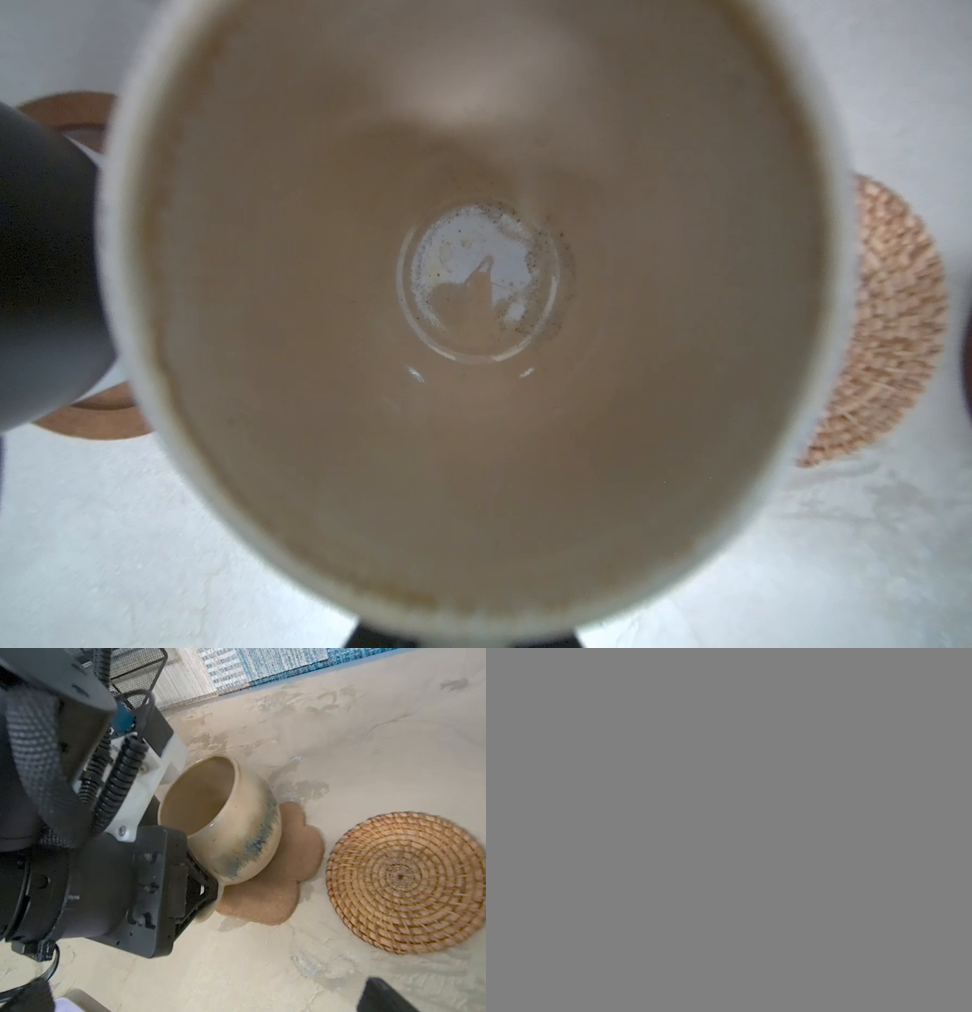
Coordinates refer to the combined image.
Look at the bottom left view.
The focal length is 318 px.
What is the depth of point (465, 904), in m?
0.208
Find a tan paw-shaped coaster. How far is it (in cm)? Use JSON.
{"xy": [285, 877], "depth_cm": 28.6}
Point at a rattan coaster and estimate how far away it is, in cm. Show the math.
Position in the image: (409, 883)
Endpoints: (399, 811), (423, 953)
Apparent size = √((423 - 399)² + (953 - 811)²) = 144 px
Real size ≈ 10.4 cm
Distance = focal length · real size / apparent size = 318 · 10.4 / 144 = 23.0 cm
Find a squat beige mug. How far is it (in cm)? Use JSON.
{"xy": [225, 820], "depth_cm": 23.2}
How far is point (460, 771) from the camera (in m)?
0.261
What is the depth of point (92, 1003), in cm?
33.2
